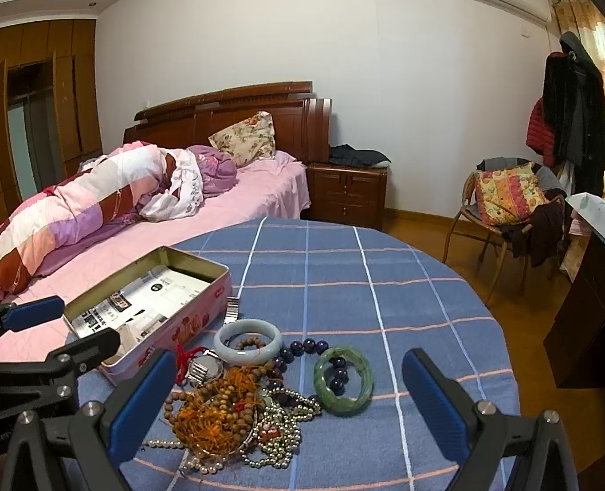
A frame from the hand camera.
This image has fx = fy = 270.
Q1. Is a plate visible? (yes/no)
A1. no

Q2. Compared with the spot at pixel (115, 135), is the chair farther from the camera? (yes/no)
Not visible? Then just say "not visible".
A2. no

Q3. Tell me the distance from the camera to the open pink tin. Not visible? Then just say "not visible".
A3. about 27.4 centimeters

